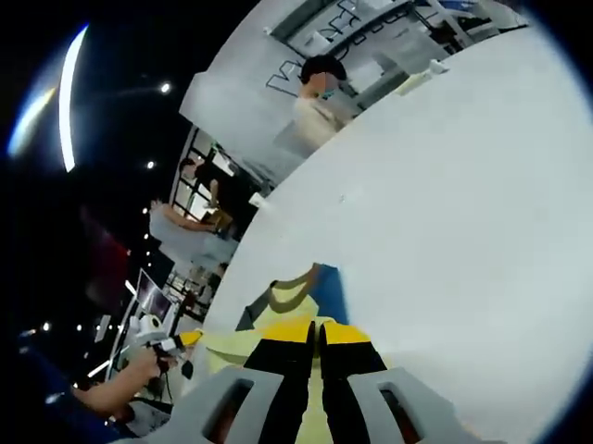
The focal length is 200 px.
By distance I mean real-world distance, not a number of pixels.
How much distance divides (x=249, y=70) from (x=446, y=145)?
2739mm

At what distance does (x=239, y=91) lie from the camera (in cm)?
203.3

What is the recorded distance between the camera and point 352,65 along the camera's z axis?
1.659 m

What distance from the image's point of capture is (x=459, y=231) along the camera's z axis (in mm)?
153

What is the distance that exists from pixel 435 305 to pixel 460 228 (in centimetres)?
8.3

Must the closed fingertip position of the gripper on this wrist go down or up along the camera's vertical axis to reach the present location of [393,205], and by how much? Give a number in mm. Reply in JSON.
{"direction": "up", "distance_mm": 91}

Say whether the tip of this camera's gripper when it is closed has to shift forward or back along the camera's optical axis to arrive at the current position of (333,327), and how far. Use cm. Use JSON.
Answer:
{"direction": "back", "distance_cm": 3.0}

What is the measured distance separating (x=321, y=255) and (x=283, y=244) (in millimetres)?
192

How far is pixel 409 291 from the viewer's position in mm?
166

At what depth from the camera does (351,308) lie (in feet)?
0.688

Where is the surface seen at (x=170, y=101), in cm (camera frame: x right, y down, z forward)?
(-216.2, -206.4, 202.7)

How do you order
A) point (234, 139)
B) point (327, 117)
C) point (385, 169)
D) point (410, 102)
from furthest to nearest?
point (234, 139) > point (327, 117) > point (410, 102) > point (385, 169)

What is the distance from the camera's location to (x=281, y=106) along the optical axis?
220.8cm

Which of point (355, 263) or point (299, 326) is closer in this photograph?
point (299, 326)

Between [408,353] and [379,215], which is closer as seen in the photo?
[408,353]

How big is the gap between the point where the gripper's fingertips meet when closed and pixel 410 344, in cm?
8.8

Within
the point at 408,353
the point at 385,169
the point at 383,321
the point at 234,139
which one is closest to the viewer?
the point at 408,353

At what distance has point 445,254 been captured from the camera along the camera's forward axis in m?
0.155

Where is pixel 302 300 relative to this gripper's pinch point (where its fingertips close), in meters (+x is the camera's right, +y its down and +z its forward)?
(-0.018, 0.048, 0.153)

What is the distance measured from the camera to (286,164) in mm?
2675

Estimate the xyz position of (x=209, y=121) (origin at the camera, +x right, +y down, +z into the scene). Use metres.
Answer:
(-1.419, -1.599, 2.284)

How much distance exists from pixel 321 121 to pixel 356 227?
83.8cm

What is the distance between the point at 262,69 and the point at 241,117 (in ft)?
2.424

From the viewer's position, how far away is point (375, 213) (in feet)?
0.933

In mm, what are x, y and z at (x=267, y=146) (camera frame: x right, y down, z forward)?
(-553, -1175, 2514)

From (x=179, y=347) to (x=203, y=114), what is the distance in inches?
119.02

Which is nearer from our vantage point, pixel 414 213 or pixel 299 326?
pixel 299 326
